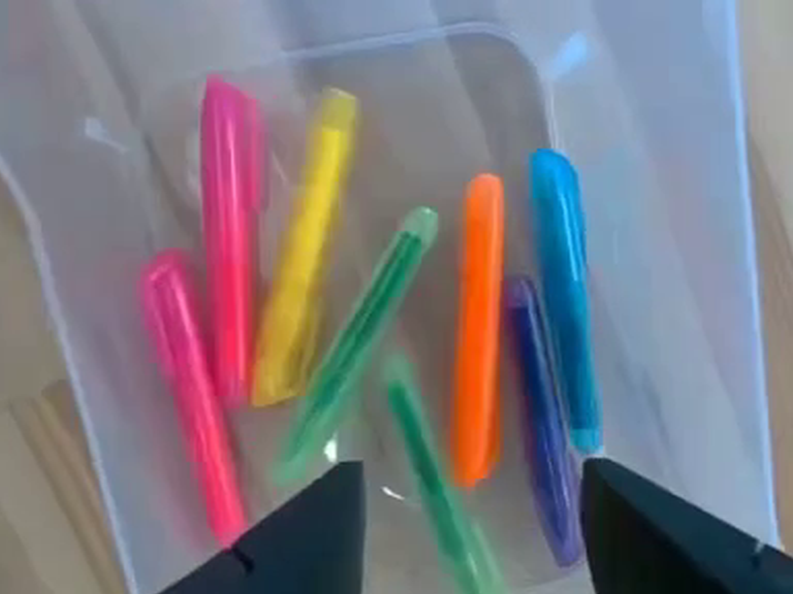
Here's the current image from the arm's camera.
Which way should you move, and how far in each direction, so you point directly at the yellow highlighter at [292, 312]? Left by 46 millimeters; up by 5 millimeters
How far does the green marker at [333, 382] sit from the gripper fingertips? 97 millimeters
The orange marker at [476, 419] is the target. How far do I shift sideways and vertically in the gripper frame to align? Right by 7 millimeters; down by 27 millimeters
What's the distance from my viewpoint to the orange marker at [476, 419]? 198 millimeters
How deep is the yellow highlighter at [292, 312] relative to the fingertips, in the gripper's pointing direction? 87 millimeters
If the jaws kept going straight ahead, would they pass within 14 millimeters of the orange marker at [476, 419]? No
